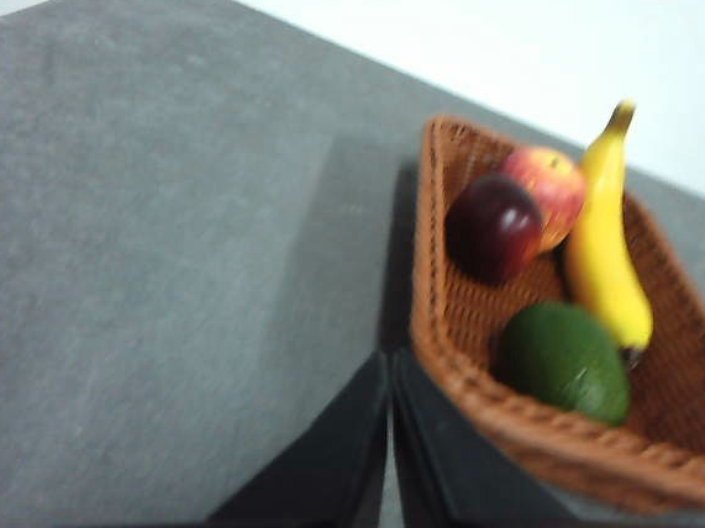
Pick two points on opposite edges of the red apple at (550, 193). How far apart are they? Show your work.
Actual size ≈ 6.8 cm
Endpoints: (529, 146), (568, 232)
Size in the image = √((568 − 529)² + (232 − 146)²) = 94 px
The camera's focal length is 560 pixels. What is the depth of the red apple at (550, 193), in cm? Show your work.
Depth = focal length × actual size / size in the image = 560 × 6.8 / 94 = 40.5 cm
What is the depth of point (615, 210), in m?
0.41
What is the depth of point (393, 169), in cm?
48.0
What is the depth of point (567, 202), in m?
0.39
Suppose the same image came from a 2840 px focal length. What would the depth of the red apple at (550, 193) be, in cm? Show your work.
Depth = focal length × actual size / size in the image = 2840 × 6.8 / 94 = 205.4 cm
